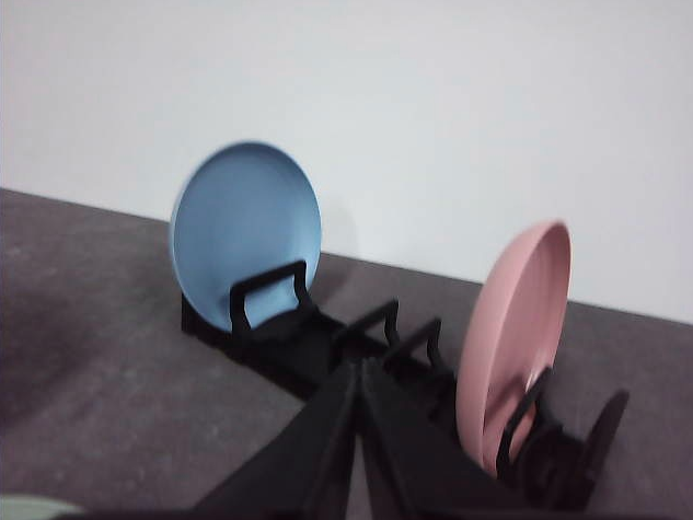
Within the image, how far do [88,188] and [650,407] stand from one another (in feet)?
2.825

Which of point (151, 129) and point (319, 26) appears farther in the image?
point (151, 129)

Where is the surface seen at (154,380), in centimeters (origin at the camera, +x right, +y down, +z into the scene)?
(-17.3, 10.9, 45.3)

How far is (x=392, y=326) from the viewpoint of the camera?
19.58 inches

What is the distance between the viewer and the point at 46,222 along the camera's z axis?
2.471ft

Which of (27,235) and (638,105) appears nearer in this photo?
(638,105)

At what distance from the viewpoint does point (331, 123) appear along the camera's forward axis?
71.1 cm

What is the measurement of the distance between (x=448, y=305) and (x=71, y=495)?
1.534 ft

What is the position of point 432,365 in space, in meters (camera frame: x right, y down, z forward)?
(0.083, 0.101, 0.474)

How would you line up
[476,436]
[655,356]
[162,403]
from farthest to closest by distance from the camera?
[655,356] → [162,403] → [476,436]

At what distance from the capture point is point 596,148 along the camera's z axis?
2.116 feet

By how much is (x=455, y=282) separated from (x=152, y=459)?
49.0cm

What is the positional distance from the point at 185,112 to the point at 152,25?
0.124 metres

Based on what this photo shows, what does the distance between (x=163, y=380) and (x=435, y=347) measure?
25.2cm

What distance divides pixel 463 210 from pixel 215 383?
42.9cm

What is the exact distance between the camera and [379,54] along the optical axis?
0.665 meters

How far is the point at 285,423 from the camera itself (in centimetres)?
42.3

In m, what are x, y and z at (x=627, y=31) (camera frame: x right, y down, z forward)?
(0.340, -0.277, 0.593)

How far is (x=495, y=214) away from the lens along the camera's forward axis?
70.5cm

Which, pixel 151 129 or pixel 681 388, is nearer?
pixel 681 388

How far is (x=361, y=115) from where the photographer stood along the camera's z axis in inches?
27.45

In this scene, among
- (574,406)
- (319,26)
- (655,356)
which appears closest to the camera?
(574,406)

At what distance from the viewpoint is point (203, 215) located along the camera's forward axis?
1.575 feet
